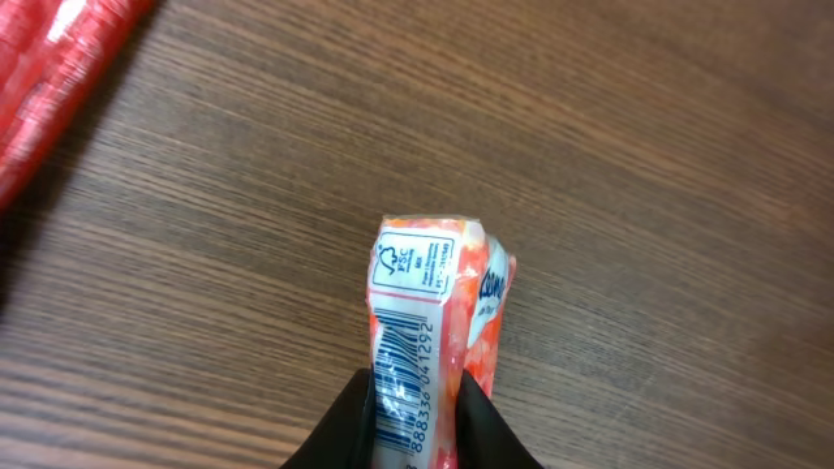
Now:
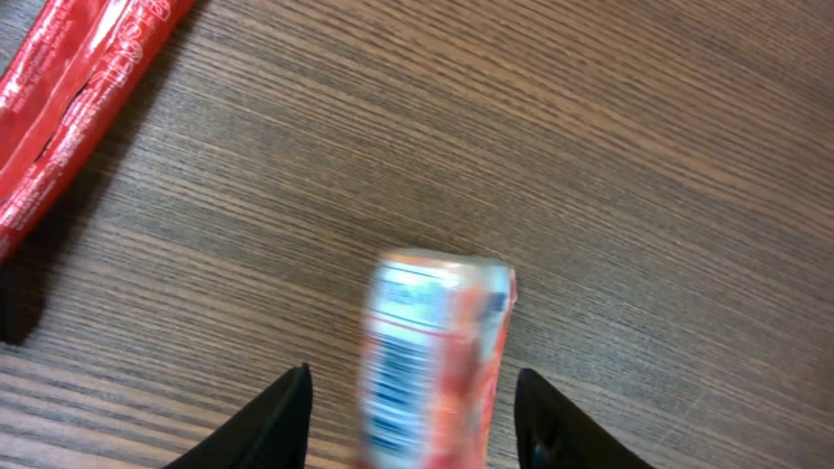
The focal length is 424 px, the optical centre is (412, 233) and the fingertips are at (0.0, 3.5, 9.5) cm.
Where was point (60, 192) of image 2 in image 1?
[20, 187]
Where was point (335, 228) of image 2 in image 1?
[298, 219]
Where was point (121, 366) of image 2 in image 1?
[86, 359]
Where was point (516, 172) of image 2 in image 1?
[474, 163]
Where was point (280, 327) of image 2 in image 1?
[245, 316]
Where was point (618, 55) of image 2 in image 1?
[568, 50]
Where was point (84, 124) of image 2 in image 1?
[41, 118]
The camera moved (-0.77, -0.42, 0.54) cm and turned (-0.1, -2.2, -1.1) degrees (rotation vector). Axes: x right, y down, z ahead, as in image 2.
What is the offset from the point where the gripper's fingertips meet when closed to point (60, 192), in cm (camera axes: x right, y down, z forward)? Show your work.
Same point in image 1: (20, 187)
Lens distortion: small, but the shift is too small to rely on once the turn is undone
Depth ~ 11.9 cm
Right of the camera = (x - centre x) * depth / focal length = (60 - 412) * 11.9 / 424 = -9.9 cm
Down from the camera = (y - centre y) * depth / focal length = (192 - 233) * 11.9 / 424 = -1.2 cm
Offset = (right, down, depth) - fingertips = (-9.9, -1.2, 11.9) - (0.0, 3.5, 9.5) = (-9.9, -4.7, 2.4) cm
Would the fingertips close on that exact spot? no
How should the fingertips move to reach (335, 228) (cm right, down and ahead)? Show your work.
Same point in image 1: (298, 219)
Lens distortion: small
Corrected for the turn = (298, 219) rotated by (0.1, 2.2, 1.1) degrees = (316, 216)
Parallax in x = 316 - 335 = -19 px
Pixels from centre = 316 - 412 = -96 px
Depth = (focal length * move right - pixels from centre * move ahead) / parallax = (424 * (-0.77) - (-96) * 0.54) / (-19) = (-326.48 - (-51.84)) / (-19) = -274.64 / (-19) = 14.5 cm
Right of the camera = (x - centre x) * depth / focal length = (335 - 412) * 14.5 / 424 = -2.6 cm
Down from the camera = (y - centre y) * depth / focal length = (228 - 233) * 14.5 / 424 = -0.2 cm
Offset = (right, down, depth) - fingertips = (-2.6, -0.2, 14.5) - (0.0, 3.5, 9.5) = (-2.6, -3.7, 5.0) cm
Would the fingertips close on that exact spot? no
